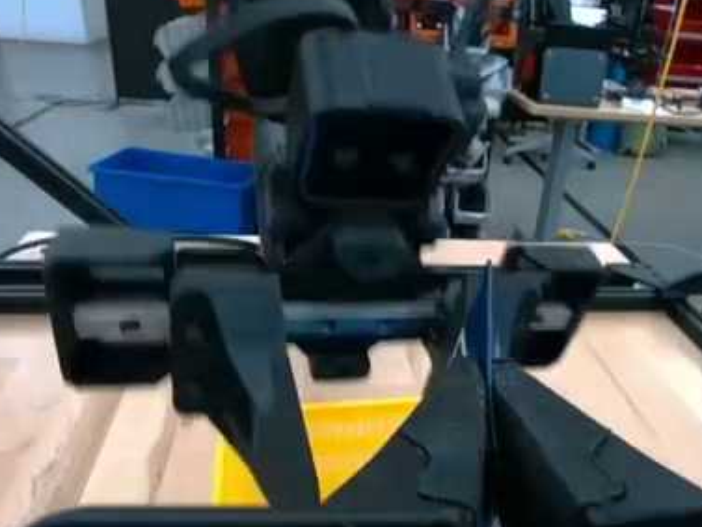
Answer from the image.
Say how far the spot at pixel column 680, row 86 is from the spot at pixel column 90, row 425. Report lengths in metres. A rough figure will do.
Roughly 2.7 meters.
What's the depth of the spot at pixel column 680, row 86 in this frame (metres)? A rough figure will do.
Roughly 2.5 meters.
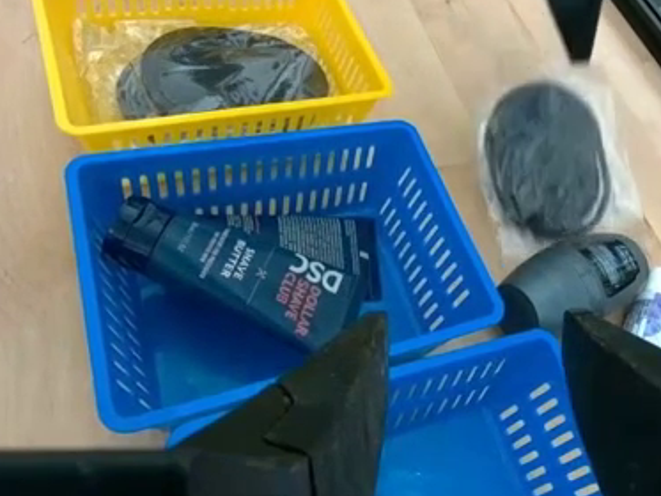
Say how far the spot at pixel column 560, row 461 is from the spot at pixel column 383, row 341. Report lengths in metres. A rough figure will do.
Roughly 0.2 meters.
What's the depth of the spot at pixel column 431, row 22 in this frame (metres)? A rough figure will do.
Roughly 0.4 meters.
